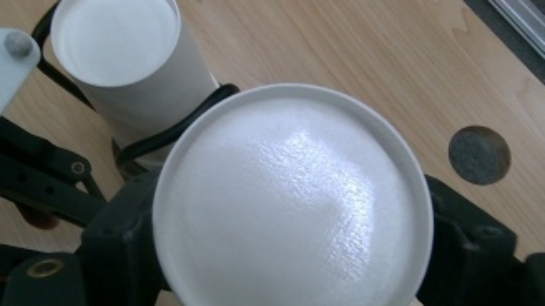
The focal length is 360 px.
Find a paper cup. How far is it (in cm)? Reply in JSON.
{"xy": [125, 47], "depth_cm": 14.9}
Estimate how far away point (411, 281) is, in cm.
7.2
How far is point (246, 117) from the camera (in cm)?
8.1
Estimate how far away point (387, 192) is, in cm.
7.8
